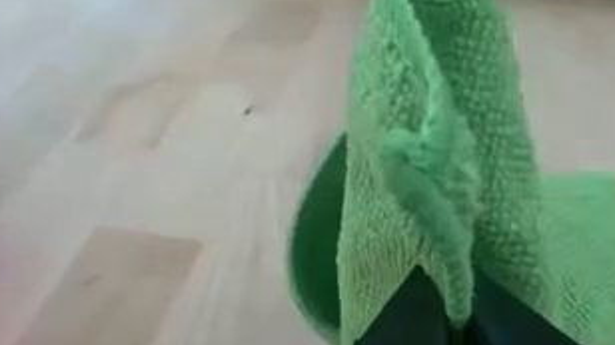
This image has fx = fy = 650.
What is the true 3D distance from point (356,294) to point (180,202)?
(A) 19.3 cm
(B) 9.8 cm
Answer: A
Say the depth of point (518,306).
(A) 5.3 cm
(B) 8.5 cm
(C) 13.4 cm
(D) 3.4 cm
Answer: B
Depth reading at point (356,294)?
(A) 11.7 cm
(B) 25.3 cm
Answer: A
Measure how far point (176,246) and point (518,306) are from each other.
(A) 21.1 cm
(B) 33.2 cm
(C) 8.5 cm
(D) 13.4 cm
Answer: A
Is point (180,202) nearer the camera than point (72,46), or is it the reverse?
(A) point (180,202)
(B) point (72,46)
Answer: A
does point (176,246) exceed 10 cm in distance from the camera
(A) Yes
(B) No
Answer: A
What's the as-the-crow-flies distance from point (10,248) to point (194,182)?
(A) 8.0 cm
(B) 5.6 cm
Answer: A
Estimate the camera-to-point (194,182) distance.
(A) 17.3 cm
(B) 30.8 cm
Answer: B
